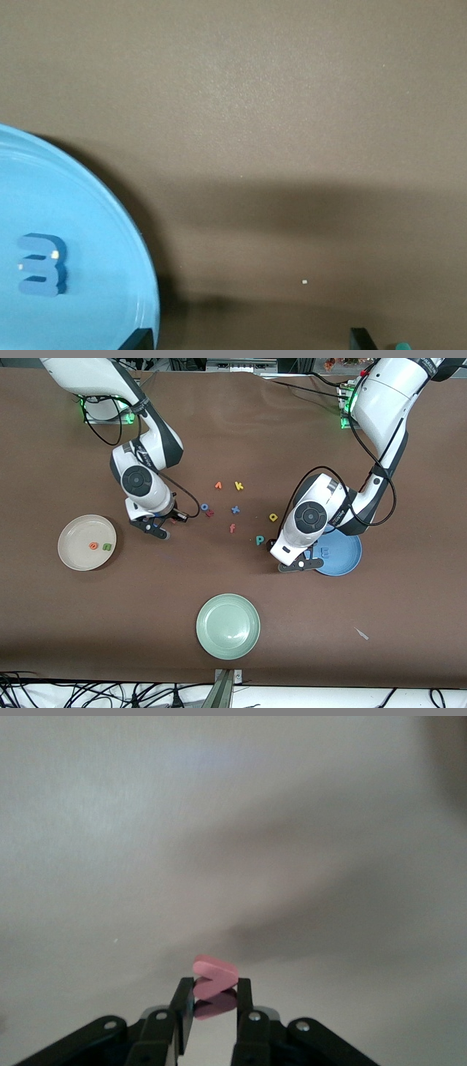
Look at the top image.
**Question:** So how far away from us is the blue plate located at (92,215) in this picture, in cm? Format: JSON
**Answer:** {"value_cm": 19}

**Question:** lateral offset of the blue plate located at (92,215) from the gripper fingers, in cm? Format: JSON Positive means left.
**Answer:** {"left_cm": 10}

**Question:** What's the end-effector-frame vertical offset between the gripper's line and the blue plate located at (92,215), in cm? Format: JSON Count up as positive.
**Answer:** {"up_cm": 6}

